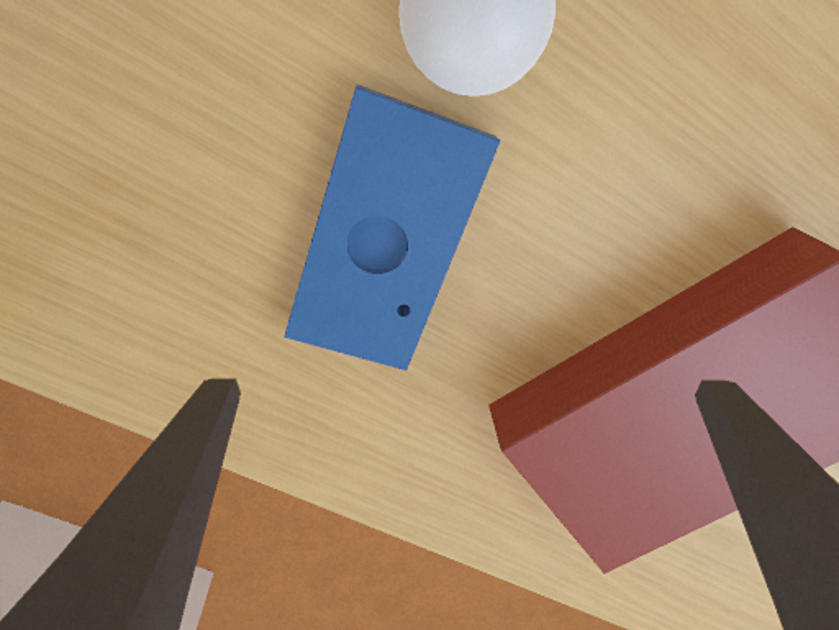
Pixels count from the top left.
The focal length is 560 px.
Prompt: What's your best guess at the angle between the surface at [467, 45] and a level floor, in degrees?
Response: 24

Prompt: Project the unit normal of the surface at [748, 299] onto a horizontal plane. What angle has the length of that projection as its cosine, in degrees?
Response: 0

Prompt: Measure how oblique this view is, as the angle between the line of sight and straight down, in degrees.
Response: 28

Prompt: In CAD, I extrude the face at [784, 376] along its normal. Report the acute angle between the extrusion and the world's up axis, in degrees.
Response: 0

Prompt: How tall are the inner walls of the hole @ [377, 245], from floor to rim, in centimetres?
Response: 0.6

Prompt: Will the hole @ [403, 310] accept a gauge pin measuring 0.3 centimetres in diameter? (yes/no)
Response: yes

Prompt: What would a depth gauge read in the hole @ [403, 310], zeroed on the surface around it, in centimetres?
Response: 1.1

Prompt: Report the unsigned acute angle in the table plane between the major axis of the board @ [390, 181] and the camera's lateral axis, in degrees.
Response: 70

